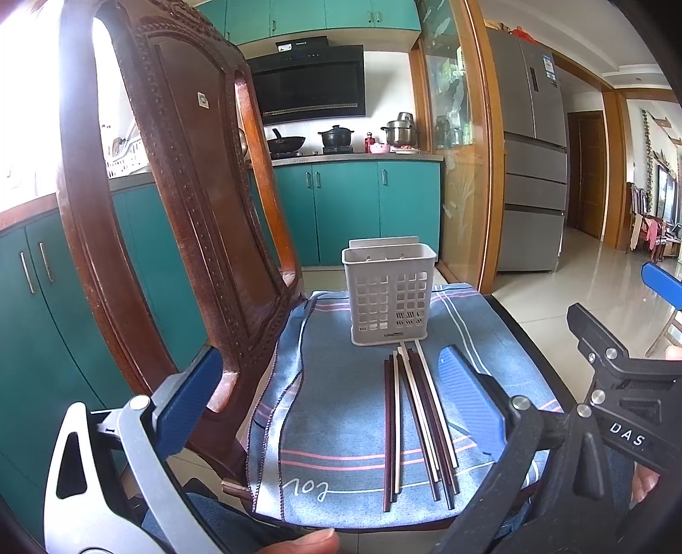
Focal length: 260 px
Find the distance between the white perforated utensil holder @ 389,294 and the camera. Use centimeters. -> approximately 36.8 centimeters
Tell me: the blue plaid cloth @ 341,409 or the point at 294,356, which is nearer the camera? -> the blue plaid cloth @ 341,409
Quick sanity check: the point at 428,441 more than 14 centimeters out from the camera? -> yep
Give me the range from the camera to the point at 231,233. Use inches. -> approximately 11.2 inches
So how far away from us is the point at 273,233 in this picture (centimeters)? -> approximately 45.5 centimeters
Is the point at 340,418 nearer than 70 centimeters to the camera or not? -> yep
